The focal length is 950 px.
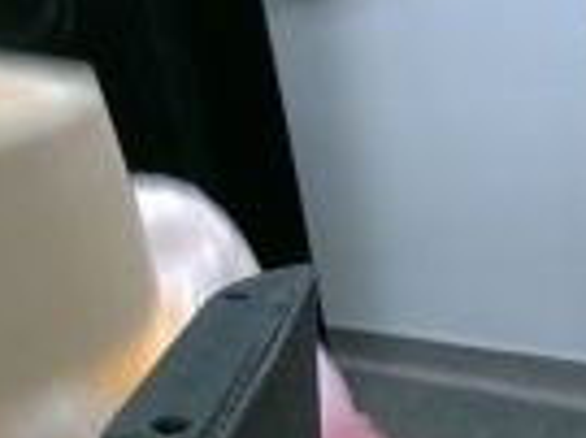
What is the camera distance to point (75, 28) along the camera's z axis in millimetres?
1707

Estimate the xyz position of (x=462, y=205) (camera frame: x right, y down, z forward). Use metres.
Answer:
(0.322, -0.025, 1.763)

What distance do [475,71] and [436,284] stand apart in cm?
45.5

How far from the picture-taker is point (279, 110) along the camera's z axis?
1.665 metres

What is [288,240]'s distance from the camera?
1.755m

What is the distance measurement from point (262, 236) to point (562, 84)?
60.8 centimetres

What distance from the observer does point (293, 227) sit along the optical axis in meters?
1.741

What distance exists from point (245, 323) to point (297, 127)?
186.6 cm

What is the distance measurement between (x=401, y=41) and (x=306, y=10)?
214mm

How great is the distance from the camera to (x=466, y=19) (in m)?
1.613

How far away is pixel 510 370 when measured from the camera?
180.9 cm

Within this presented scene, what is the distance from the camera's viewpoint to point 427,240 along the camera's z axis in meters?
1.843

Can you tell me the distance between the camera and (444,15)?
163.6 cm

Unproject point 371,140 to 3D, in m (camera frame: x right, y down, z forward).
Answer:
(0.157, -0.150, 1.840)

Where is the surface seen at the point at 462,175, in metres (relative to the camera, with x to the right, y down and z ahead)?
(0.317, -0.081, 1.735)

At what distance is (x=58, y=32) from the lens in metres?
1.694
